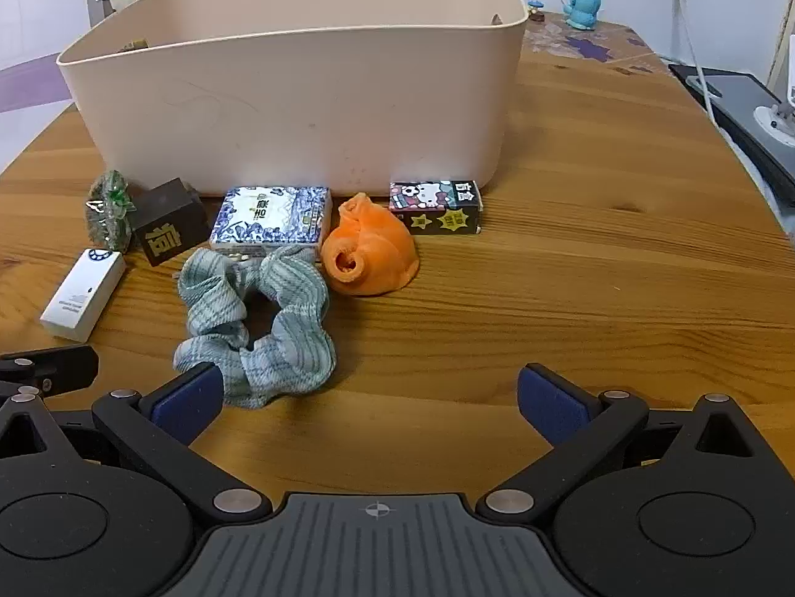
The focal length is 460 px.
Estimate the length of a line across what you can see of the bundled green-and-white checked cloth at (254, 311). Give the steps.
Actual span ≈ 6.9 cm
Edge pixels: (254, 258), (254, 407)
Span in pixels = 407 − 258 = 149 px
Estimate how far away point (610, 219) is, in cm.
27.1
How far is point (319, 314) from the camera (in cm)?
18.3
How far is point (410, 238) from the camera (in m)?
0.24
